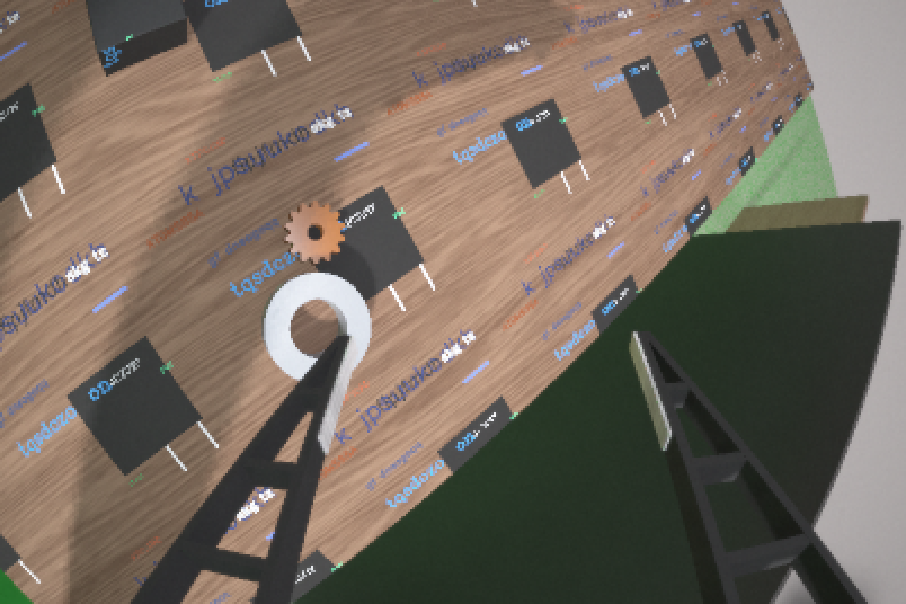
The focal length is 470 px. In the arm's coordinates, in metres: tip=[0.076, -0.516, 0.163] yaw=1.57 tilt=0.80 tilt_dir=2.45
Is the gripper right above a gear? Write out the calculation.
Gear: at (325, 228)
Where the gripper would land, going straight down: (362, 317)
Gap right in the picture ~ -0.019 m
Gap up in the picture ~ 0.050 m
Picture right, in the arm's axes = (cos(yaw), sin(yaw)) = (cos(1.57), sin(1.57)) = (0.001, 1.000)
Picture up, in the arm's axes = (-sin(yaw), cos(yaw)) = (-1.000, 0.001)
Move = gap right * picture right + gap up * picture up = -0.019 * (0.001, 1.000) + 0.050 * (-1.000, 0.001) = (-0.050, -0.019) m
Goal = tip + move = (0.076, -0.516) + (-0.050, -0.019) = (0.026, -0.535) m
Length of the move = sqrt((-0.050)**2 + (-0.019)**2) = 0.053 m
Lined up (within 0.02 m)? 0.053 >= 0.02, so no
